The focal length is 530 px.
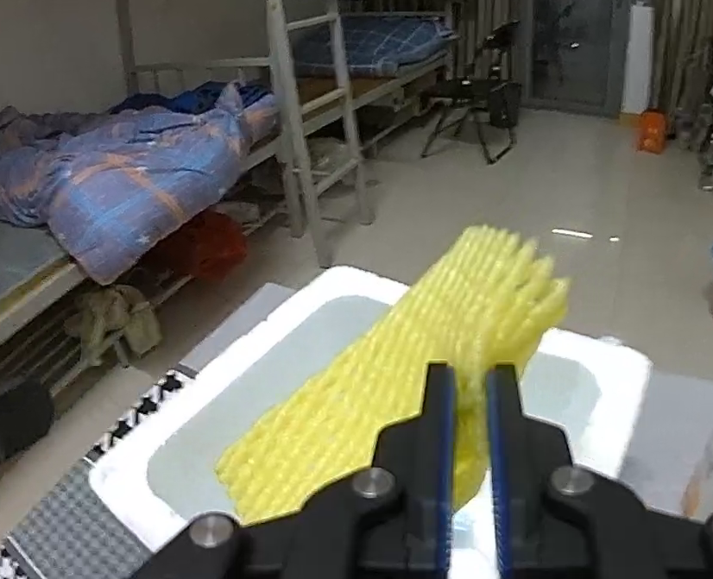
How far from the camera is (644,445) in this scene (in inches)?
13.38

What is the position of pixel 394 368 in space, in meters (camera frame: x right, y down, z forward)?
(0.010, 0.021, 0.137)

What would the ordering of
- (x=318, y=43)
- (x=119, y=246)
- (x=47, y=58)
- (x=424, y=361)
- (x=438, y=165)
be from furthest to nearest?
(x=318, y=43)
(x=438, y=165)
(x=47, y=58)
(x=119, y=246)
(x=424, y=361)

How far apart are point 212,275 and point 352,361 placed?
1787 mm

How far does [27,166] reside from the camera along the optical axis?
55.72 inches

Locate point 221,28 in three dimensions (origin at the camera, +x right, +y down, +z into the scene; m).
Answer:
(-0.835, -1.440, 2.702)

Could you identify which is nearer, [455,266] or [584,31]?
[455,266]

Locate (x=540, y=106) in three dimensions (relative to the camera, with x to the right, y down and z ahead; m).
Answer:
(1.323, -1.345, 3.548)

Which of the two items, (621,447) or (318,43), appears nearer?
(621,447)

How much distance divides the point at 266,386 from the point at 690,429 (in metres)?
0.317

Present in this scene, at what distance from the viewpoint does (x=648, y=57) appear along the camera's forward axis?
2.869 metres

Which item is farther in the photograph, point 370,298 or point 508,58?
point 508,58

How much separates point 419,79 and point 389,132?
401 millimetres

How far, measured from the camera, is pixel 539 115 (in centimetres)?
341.0

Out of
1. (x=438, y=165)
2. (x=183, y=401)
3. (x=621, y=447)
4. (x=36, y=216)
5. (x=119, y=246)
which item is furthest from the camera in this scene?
(x=438, y=165)

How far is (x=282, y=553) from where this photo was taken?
0.070m

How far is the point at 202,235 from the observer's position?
5.870ft

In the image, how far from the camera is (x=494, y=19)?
10.471ft

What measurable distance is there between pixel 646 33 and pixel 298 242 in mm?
2650

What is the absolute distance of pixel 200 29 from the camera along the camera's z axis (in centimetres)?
257.2

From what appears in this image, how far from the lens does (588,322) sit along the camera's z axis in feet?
5.178

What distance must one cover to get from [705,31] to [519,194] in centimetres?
181.6

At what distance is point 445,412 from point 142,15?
9.004ft
